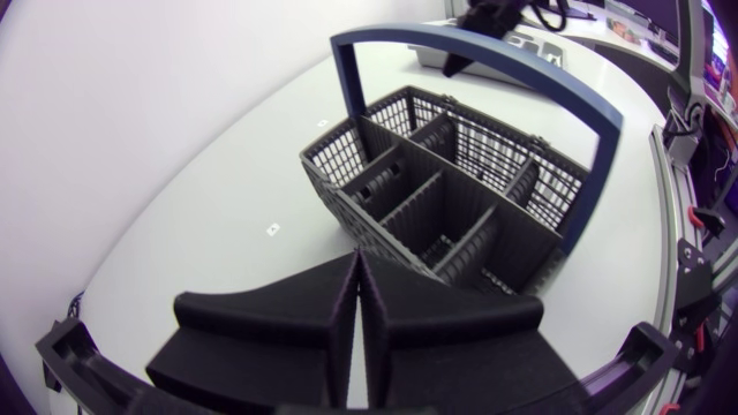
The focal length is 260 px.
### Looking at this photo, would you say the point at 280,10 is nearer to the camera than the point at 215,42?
No.

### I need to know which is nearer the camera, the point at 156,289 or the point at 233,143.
The point at 156,289.

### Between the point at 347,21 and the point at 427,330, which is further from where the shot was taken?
The point at 347,21.

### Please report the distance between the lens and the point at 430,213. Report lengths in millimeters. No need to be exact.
Roughly 225 millimetres.

